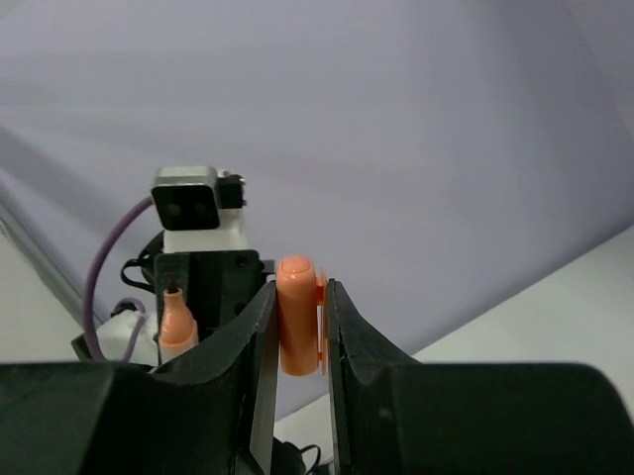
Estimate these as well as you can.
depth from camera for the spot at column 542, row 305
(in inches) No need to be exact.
approx. 27 inches
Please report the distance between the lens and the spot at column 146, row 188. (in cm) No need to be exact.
approx. 75 centimeters
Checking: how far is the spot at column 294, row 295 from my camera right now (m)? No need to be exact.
approx. 0.13 meters
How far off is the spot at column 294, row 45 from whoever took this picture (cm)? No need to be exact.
approx. 68 centimeters
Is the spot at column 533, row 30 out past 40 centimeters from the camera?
yep
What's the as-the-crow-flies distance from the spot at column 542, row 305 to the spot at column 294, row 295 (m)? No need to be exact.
approx. 0.68 meters
